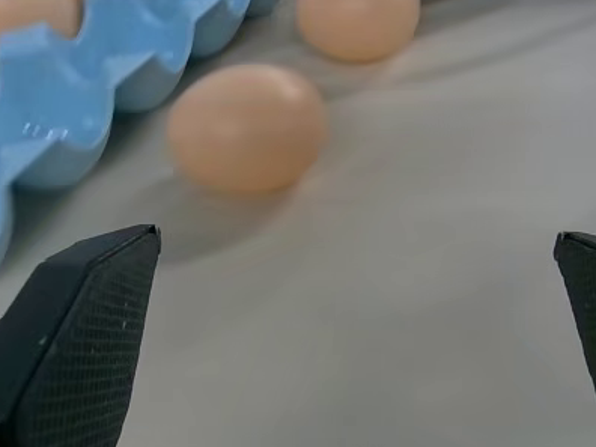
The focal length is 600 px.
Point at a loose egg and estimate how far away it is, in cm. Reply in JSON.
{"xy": [246, 128], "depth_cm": 17.0}
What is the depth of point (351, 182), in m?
0.191
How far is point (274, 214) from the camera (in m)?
0.184
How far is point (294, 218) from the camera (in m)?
0.181
